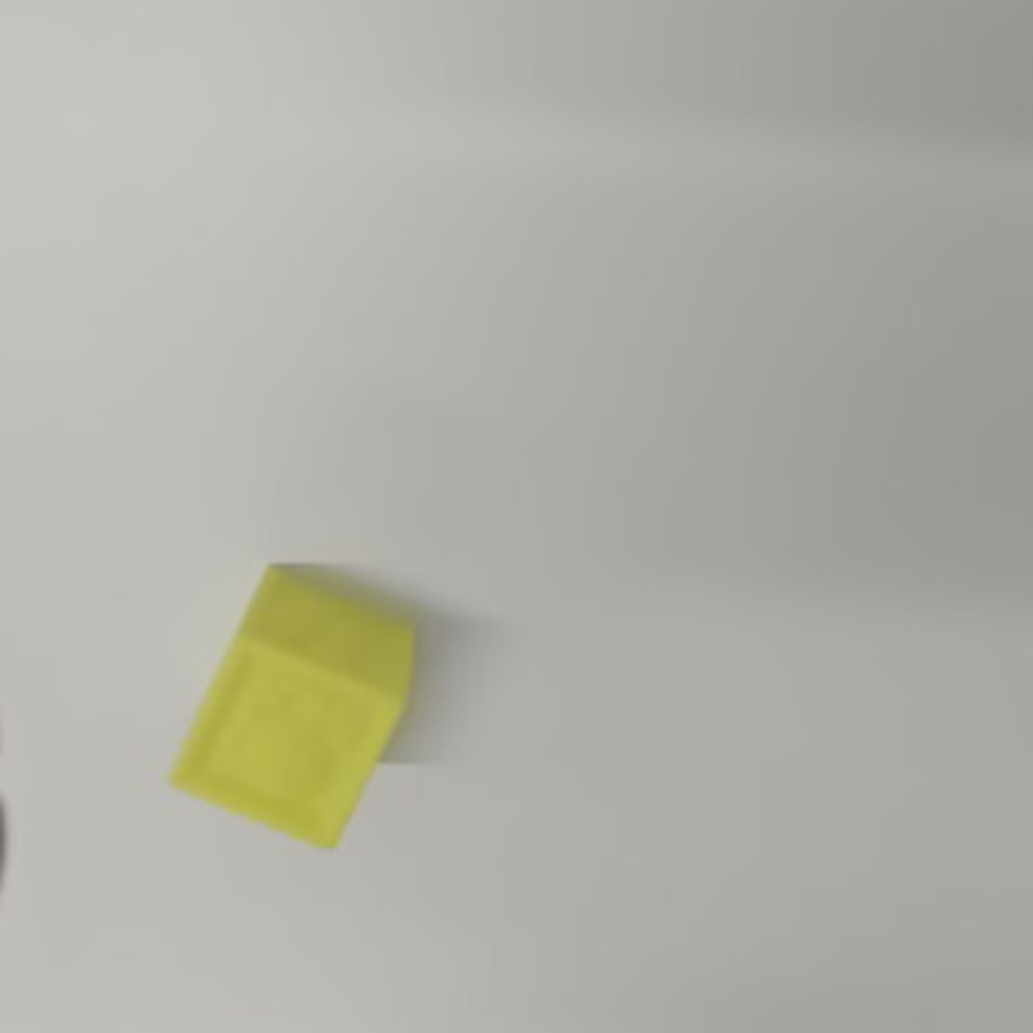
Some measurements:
### Judging by the image, how wide do you think the yellow cube is in inches?
2.1 in.

### In this picture, how far from the camera is the yellow cube in inches?
16.5 in.

### How much does the yellow cube measure along its longest side in inches?
3.1 in.

### what is distance of the plain white table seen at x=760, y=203 to the camera
(in inches)
17.2 in.

